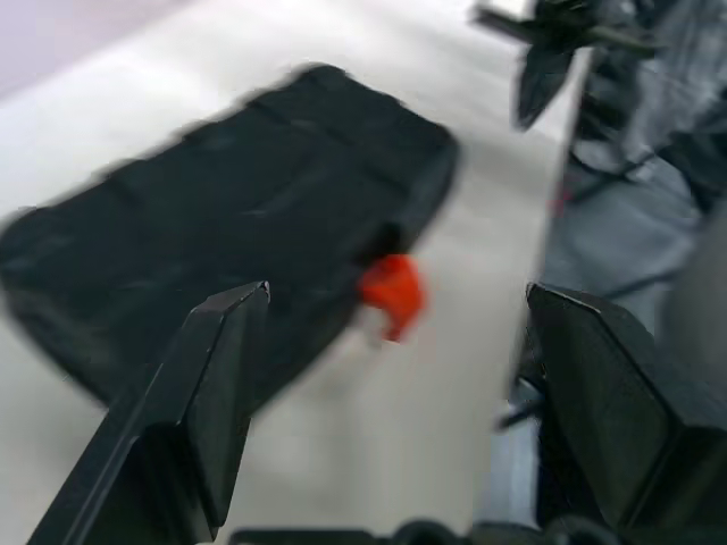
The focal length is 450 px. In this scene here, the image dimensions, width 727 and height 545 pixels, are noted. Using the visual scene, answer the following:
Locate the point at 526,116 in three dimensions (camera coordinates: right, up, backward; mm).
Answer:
(119, 116, -322)

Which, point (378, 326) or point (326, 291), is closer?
point (326, 291)

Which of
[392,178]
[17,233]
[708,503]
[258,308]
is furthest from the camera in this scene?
[392,178]

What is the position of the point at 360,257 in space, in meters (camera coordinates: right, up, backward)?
(-0.001, 0.009, -0.221)

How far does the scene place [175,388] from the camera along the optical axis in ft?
0.203

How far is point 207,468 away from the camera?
0.064 m

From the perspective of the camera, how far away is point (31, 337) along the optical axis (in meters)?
0.188

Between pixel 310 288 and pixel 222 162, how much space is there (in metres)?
0.087

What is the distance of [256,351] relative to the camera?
0.091 m

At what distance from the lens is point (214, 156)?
23.2 centimetres

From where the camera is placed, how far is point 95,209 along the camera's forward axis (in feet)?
0.656

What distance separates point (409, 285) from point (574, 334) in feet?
0.502

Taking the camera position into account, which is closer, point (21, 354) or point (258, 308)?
point (258, 308)

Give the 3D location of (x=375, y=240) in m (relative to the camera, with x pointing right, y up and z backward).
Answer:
(0.006, 0.018, -0.228)

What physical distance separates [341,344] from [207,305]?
167 mm

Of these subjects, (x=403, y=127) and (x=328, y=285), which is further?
(x=403, y=127)

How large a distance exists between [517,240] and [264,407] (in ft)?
0.712

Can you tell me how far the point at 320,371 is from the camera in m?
0.231

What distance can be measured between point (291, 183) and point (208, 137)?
5.4 cm

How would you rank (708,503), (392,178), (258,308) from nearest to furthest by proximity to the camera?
(708,503)
(258,308)
(392,178)

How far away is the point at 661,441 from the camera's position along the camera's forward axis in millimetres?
61

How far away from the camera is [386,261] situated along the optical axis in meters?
0.239

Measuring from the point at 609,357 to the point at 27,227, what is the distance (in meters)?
0.219
